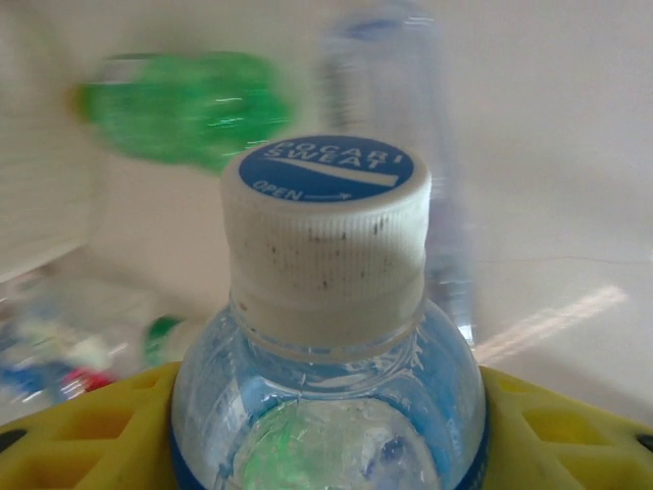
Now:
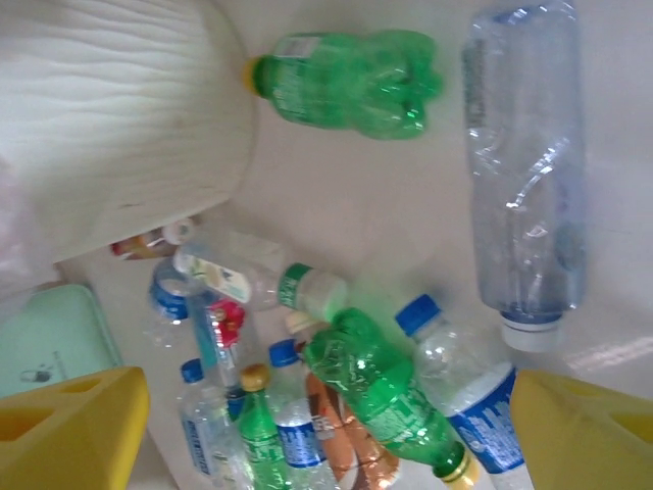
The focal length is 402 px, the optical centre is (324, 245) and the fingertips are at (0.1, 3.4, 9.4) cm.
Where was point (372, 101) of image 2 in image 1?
[208, 134]
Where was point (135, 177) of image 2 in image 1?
out of view
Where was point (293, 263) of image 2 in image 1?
[159, 316]
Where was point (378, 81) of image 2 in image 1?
[211, 110]
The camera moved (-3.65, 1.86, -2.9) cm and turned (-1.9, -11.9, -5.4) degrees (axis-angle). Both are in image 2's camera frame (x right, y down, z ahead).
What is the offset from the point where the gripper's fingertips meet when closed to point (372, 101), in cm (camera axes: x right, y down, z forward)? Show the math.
In image 1: (208, 134)
Lens distortion: small
Without the rotation = (208, 134) rotated by (1.9, 11.9, 5.4) degrees = (305, 117)
Shift in x = 305 - 372 = -67 px
Pixels from centre = 305 - 324 = -19 px
Depth = (focal length · move right - pixels from centre · move ahead) / shift = (402 · (-3.65) - (-19) · (-2.9)) / (-67) = (-1467.3 - 55.1) / (-67) = -1522.4 / (-67) = 22.7 cm
Right of the camera = (x - centre x) · depth / focal length = (372 - 324) · 22.7 / 402 = 2.7 cm
Down from the camera = (y - centre y) · depth / focal length = (101 - 245) · 22.7 / 402 = -8.1 cm
From the fingertips = (right, down, depth) - fingertips = (2.7, -8.1, 22.7) - (0.1, 3.4, 9.4) = (2.6, -11.5, 13.3) cm
If I closed now, would that point be between the fingertips? no
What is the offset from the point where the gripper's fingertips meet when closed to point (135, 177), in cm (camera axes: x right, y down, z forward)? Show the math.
In image 1: out of view, so can't triangulate
Depth by eye ≈ 28.5 cm
Right of the camera = (x - centre x) · depth / focal length = (135 - 324) · 28.5 / 402 = -13.4 cm
Down from the camera = (y - centre y) · depth / focal length = (177 - 245) · 28.5 / 402 = -4.8 cm
From the fingertips = (right, down, depth) - fingertips = (-13.4, -4.8, 28.5) - (0.1, 3.4, 9.4) = (-13.5, -8.2, 19.1) cm
If I closed now, would that point be between the fingertips? no
